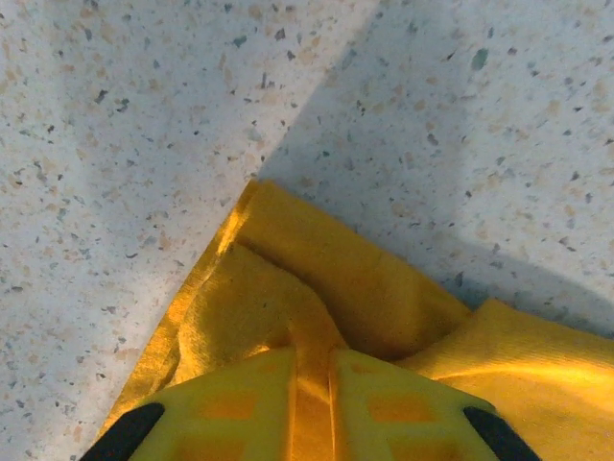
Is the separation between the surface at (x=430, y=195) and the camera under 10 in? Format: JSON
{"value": true}
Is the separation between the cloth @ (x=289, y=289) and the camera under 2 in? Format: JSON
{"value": false}
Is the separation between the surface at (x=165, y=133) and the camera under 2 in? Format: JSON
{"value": false}
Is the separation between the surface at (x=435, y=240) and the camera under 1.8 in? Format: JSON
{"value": false}
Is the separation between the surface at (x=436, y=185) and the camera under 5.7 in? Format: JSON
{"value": true}
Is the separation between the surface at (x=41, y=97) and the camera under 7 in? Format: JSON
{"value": true}
